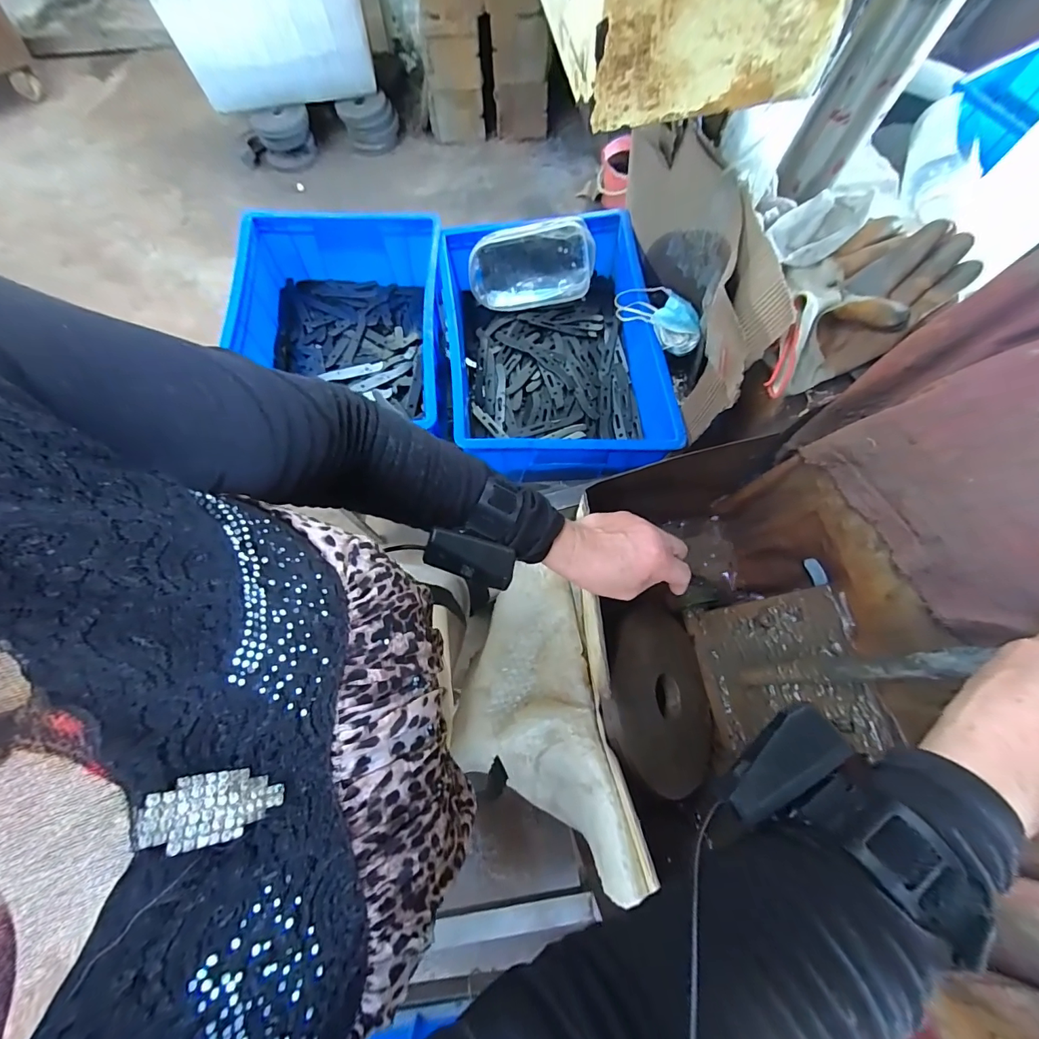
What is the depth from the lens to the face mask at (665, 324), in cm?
61.6
